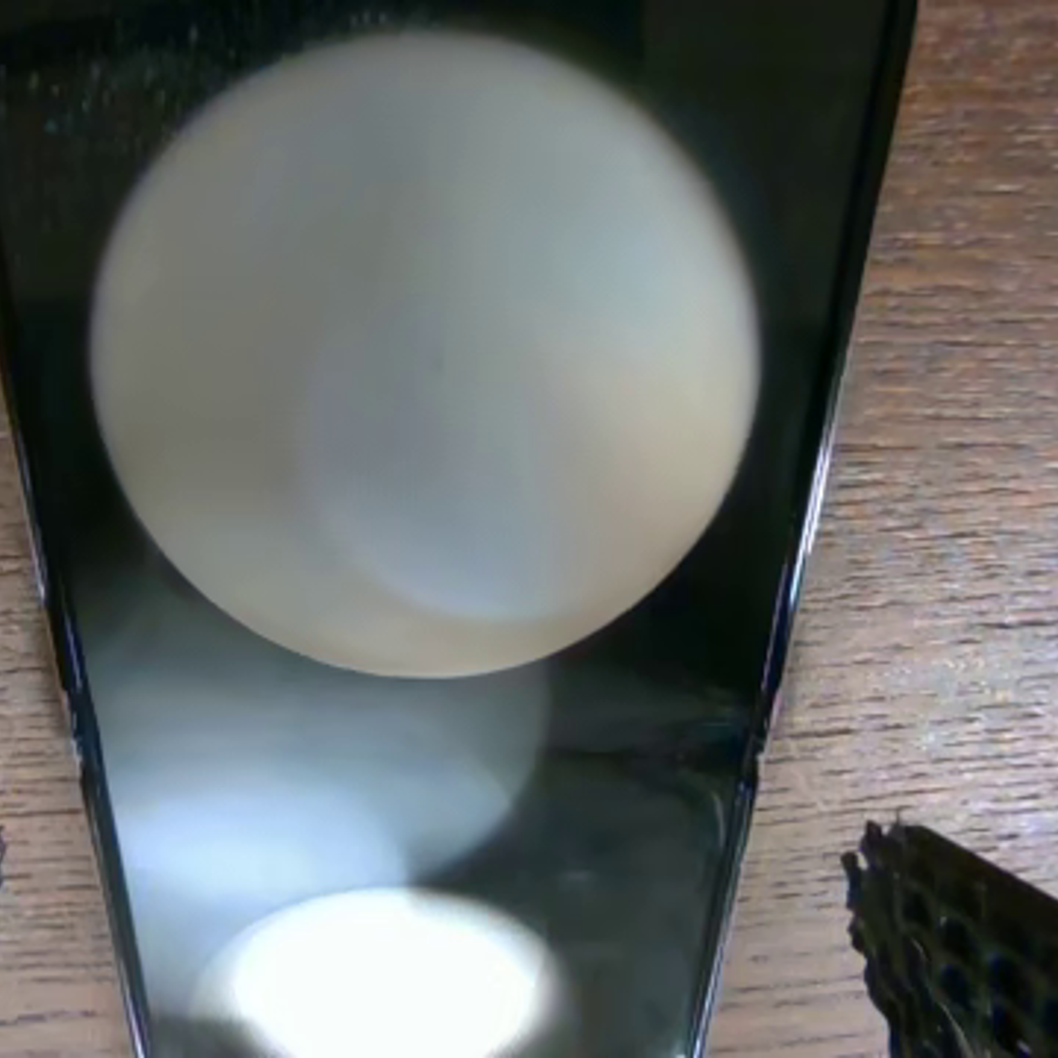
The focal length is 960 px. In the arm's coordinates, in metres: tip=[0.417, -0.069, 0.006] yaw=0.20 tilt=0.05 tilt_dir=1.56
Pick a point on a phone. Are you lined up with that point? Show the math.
Phone: at (424, 856)
Where the gripper would land: (433, 800)
Offset right in the image ~ -0.002 m
Offset up in the image ~ -0.009 m
Image right, in the arm's axes = (cos(yaw), sin(yaw)) = (cos(0.20), sin(0.20)) = (0.980, 0.199)
Image up, in the arm's axes = (-sin(yaw), cos(yaw)) = (-0.199, 0.980)
Move = offset right * image right + offset up * image up = -0.002 * (0.980, 0.199) + (-0.009) * (-0.199, 0.980) = (0.000, -0.009) m
Goal = tip + move = (0.417, -0.069) + (0.000, -0.009) = (0.417, -0.078) m
Length of the move = sqrt(0.000**2 + (-0.009)**2) = 0.009 m
Lined up (within 0.02 m)? 0.009 < 0.02, so yes
